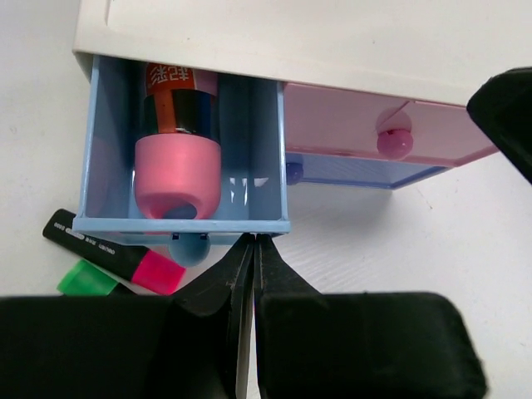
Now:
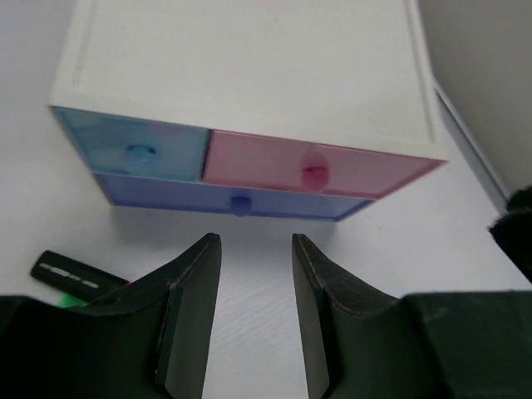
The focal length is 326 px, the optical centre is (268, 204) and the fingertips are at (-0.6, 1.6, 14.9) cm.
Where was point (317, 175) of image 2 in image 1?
[400, 140]
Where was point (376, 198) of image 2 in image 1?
[453, 165]
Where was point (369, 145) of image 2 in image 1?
[459, 99]
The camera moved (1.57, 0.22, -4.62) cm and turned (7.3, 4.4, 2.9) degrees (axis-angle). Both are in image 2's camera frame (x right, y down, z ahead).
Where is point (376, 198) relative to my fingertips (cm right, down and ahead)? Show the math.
Match in image 1: (453, 165)
Lens distortion: small
Corrected for the turn = (453, 165) rotated by (-7.3, -4.4, -2.9) degrees = (419, 199)
Shift in x = 419 - 376 = 43 px
Pixels from centre = 419 - 268 = 151 px
Depth = (focal length · move right - pixels from centre · move ahead) / shift = (326 · 1.57 - 151 · (-4.62)) / 43 = (511.82 - (-697.62)) / 43 = 1209.44 / 43 = 28.1 cm
Right of the camera = (x - centre x) · depth / focal length = (376 - 268) · 28.1 / 326 = 9.3 cm
Down from the camera = (y - centre y) · depth / focal length = (198 - 204) · 28.1 / 326 = -0.5 cm
Offset = (right, down, depth) - fingertips = (9.3, -0.5, 28.1) - (-0.6, 1.6, 14.9) = (9.9, -2.1, 13.2) cm
Is that point where the fingertips would close? no
